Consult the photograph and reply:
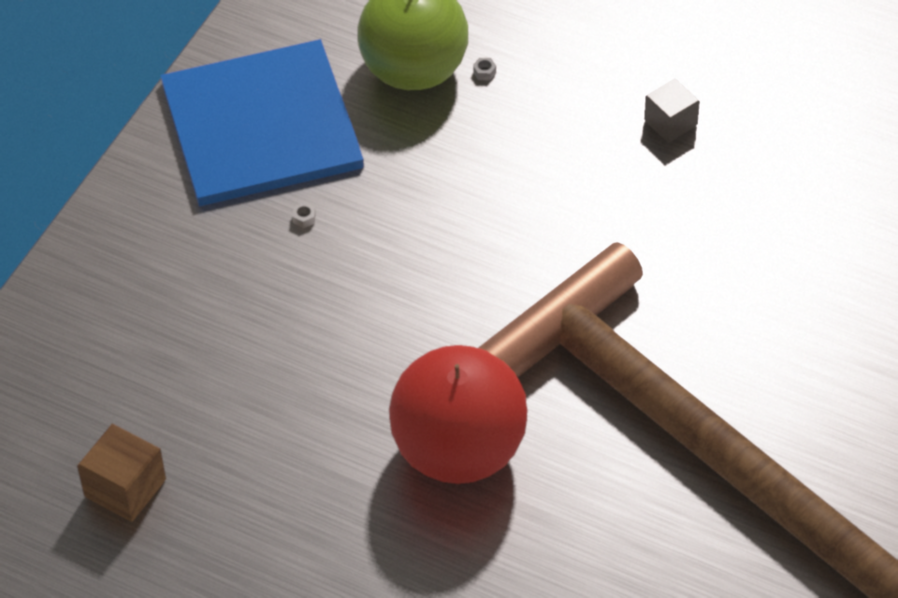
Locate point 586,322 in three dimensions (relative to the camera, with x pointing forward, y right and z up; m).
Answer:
(1.498, 0.077, -0.013)

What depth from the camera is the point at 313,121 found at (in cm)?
161.4

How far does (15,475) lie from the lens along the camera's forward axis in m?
1.474

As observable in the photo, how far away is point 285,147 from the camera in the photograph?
160.2 centimetres

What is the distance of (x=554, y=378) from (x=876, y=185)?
0.780 feet

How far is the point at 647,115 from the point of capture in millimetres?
1612

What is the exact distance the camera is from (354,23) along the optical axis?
5.487ft

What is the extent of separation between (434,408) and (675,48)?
0.352m

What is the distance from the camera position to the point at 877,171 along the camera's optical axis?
5.227 feet

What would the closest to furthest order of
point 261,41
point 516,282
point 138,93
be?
point 516,282 → point 261,41 → point 138,93

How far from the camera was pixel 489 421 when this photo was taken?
4.652 feet

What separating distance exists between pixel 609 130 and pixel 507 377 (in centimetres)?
24.0

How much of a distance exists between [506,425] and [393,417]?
0.062m

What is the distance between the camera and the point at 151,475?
4.752 ft

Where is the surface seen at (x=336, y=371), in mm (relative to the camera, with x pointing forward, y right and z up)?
(1512, -64, -41)

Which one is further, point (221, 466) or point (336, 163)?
point (336, 163)

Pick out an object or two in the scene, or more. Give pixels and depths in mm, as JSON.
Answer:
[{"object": "nut", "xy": [485, 64], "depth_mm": 1646}, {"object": "tile", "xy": [261, 121], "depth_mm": 1614}]

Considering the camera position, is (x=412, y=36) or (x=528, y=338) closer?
(x=528, y=338)
